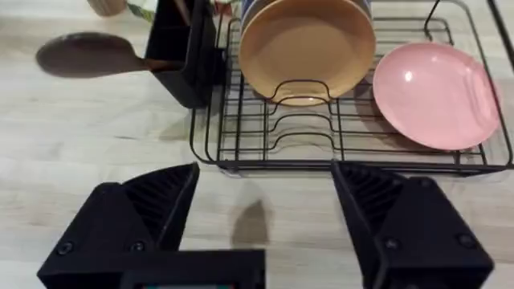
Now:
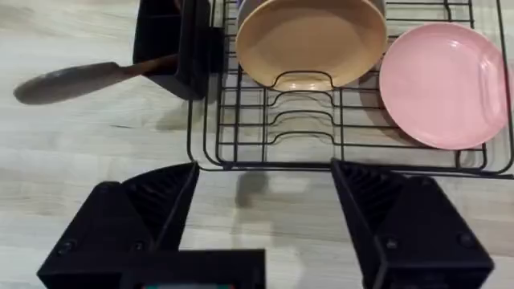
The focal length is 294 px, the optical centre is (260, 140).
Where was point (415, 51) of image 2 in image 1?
[404, 66]
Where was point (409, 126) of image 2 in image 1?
[407, 129]
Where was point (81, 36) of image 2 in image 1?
hidden
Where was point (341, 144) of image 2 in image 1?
[341, 148]
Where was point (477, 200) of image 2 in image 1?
[484, 205]
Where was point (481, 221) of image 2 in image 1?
[492, 227]
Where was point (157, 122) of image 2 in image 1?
[161, 133]
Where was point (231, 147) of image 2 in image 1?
[232, 154]
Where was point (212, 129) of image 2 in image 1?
[214, 139]
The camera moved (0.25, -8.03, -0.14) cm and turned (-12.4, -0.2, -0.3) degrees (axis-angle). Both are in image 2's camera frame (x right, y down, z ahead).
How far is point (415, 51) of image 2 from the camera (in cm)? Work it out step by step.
Same point in image 1: (404, 66)
Lens distortion: small
With the camera's turn undone = (404, 66) rotated by (12.4, 0.2, 0.3) degrees = (418, -6)
Disparity in y = -6 - 51 = -57 px
Pixels from centre = -6 - 140 = -146 px
Depth = (focal length * move down - pixels from centre * move ahead) / disparity = (294 * (-8.03) - (-146) * (-0.14)) / (-57) = (-2360.82 - 20.44) / (-57) = -2381.26 / (-57) = 41.8 cm
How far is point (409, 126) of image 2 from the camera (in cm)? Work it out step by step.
Same point in image 1: (407, 129)
Lens distortion: small
With the camera's turn undone = (407, 129) rotated by (12.4, 0.2, 0.3) degrees = (413, 64)
Disparity in y = 64 - 126 = -62 px
Pixels from centre = 64 - 140 = -76 px
Depth = (focal length * move down - pixels from centre * move ahead) / disparity = (294 * (-8.03) - (-76) * (-0.14)) / (-62) = (-2360.82 - 10.64) / (-62) = -2371.46 / (-62) = 38.2 cm
